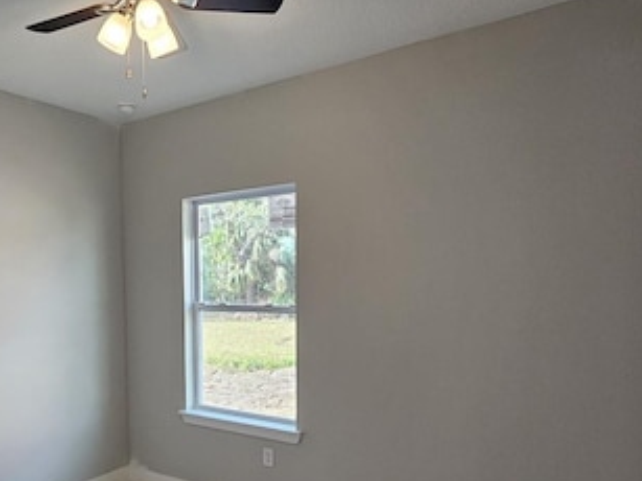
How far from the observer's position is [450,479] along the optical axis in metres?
2.77

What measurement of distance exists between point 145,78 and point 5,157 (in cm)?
91

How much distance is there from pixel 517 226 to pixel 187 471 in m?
2.35

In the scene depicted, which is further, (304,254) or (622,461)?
(304,254)

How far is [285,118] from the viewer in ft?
10.7

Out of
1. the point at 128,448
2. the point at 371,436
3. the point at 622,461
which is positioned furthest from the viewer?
the point at 128,448

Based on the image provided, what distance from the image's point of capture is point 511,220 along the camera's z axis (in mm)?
2740

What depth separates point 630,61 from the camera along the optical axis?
2588mm

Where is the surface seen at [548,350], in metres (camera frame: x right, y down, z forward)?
(0.90, 0.48, 2.64)

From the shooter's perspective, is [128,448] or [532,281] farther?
[128,448]

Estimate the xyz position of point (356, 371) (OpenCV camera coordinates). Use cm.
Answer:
(16, 68, 301)

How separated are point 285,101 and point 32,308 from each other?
186 cm

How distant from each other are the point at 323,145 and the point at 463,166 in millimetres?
704

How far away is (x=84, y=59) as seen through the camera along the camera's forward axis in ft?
8.85

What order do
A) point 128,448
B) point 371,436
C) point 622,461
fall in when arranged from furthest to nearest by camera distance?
point 128,448 → point 371,436 → point 622,461

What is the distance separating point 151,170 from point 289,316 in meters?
1.33

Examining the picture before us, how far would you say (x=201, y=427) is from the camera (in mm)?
3426

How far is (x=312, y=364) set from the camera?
3.12 m

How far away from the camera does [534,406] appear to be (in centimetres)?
264

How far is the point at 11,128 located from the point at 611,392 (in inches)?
124

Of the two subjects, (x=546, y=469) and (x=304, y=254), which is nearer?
(x=546, y=469)

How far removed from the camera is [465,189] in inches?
111

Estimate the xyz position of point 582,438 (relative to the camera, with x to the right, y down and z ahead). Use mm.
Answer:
(1014, 817, 2562)
